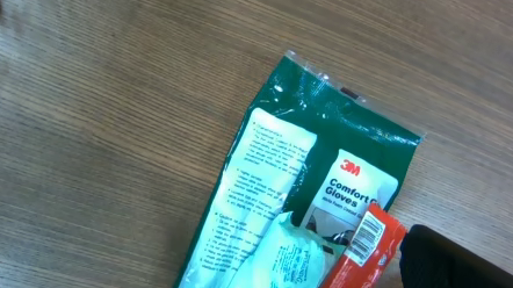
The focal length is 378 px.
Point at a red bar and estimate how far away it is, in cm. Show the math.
Pixel: (355, 266)
Opposite edges: (338, 262), (373, 284)
Apparent size = sqrt((373 - 338)^2 + (284 - 262)^2) = 41 px
Physical size ≈ 2.7 cm
Depth = focal length * physical size / apparent size = 378 * 2.7 / 41 = 24.9 cm
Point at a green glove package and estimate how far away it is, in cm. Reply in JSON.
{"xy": [297, 208], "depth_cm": 27.2}
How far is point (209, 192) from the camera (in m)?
0.275
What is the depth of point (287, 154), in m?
0.268
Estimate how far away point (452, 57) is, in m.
0.307
